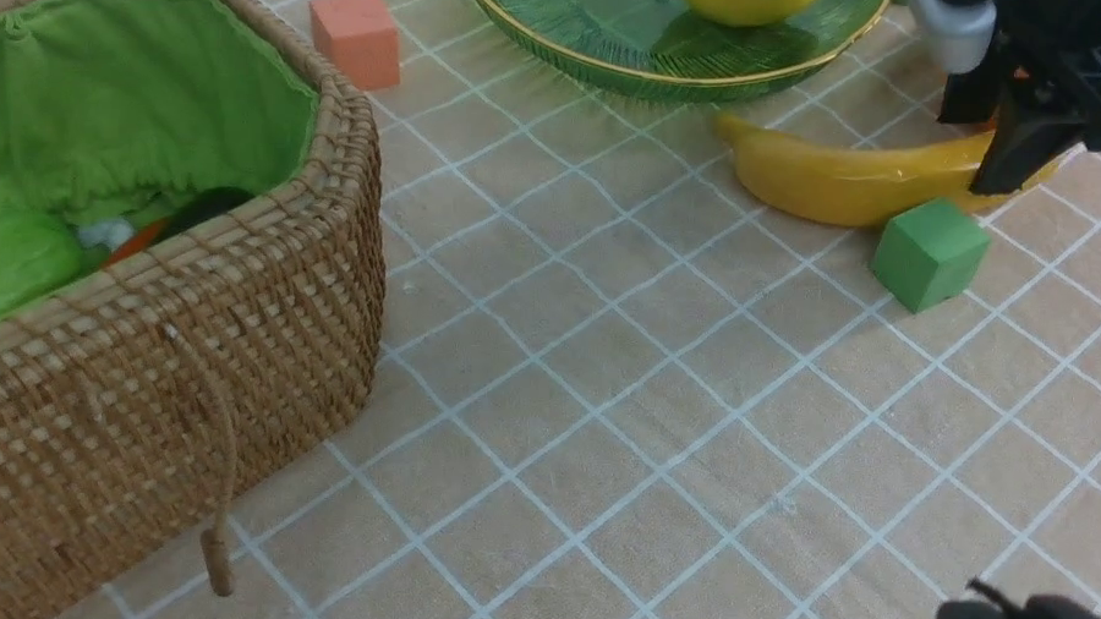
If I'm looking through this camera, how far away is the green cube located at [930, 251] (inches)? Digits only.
20.5

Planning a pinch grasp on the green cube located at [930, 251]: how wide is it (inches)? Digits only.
2.0

